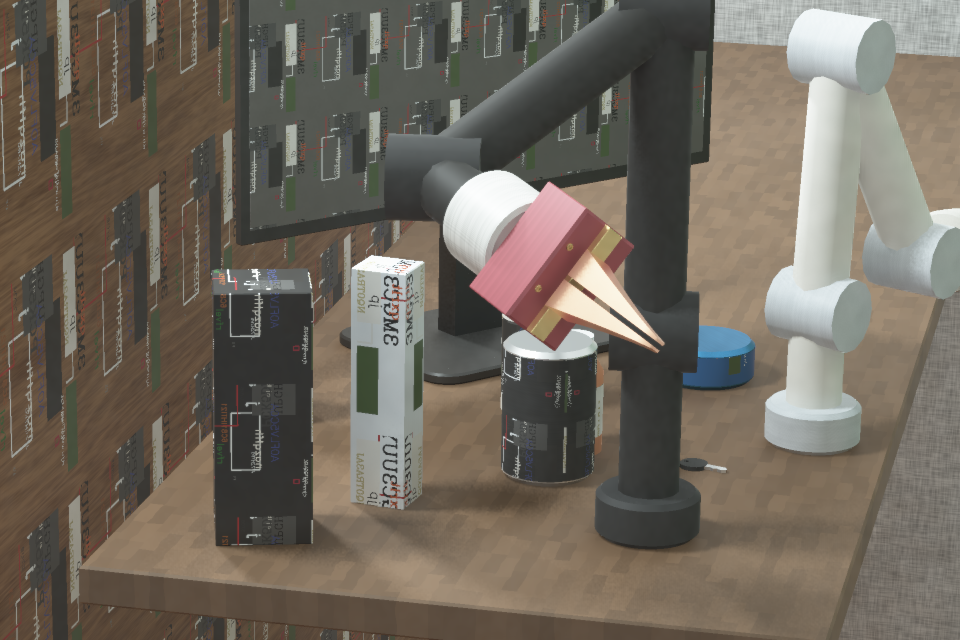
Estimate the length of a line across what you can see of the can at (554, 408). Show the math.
Real size ≈ 7.3 cm
Endpoints: (502, 407), (595, 409)
Size in the image = √((595 − 502)² + (409 − 407)²) = 93 px
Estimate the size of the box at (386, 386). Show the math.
Real size ≈ 19.3 cm
Endpoints: (386, 507), (388, 258)
Size in the image = √((388 − 386)² + (507 − 258)²) = 249 px
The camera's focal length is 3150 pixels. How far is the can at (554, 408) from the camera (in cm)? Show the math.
Distance = focal length × real size / size in the image = 3150 × 7.3 / 93 = 247.3 cm
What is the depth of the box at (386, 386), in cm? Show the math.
Distance = focal length × real size / size in the image = 3150 × 19.3 / 249 = 244.2 cm
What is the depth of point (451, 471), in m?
2.50
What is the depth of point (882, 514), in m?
4.24
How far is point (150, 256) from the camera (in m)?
2.91
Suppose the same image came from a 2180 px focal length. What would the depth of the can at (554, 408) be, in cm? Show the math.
Distance = focal length × real size / size in the image = 2180 × 7.3 / 93 = 171.1 cm
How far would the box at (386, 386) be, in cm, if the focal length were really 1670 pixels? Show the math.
Distance = focal length × real size / size in the image = 1670 × 19.3 / 249 = 129.4 cm
